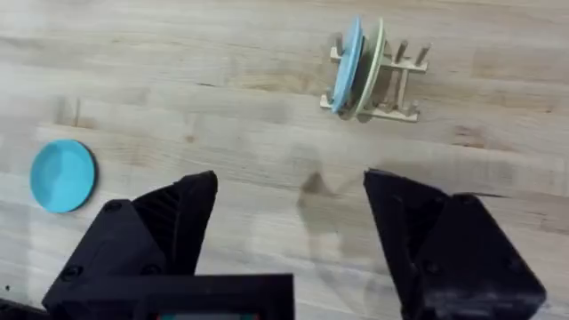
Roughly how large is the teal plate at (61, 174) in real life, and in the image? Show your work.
Physical size: about 11.6 cm
Opposite edges: (63, 140), (63, 212)
Size in the image = 212 - 140 = 72 px
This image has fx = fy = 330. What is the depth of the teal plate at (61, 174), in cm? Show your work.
Depth = focal length * physical size / size in the image = 330 * 11.6 / 72 = 53.2 cm
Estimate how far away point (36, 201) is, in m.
0.520
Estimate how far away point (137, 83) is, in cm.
51.0
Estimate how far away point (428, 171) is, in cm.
42.4
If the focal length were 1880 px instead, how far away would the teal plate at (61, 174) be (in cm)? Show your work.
Depth = focal length * physical size / size in the image = 1880 * 11.6 / 72 = 302.9 cm
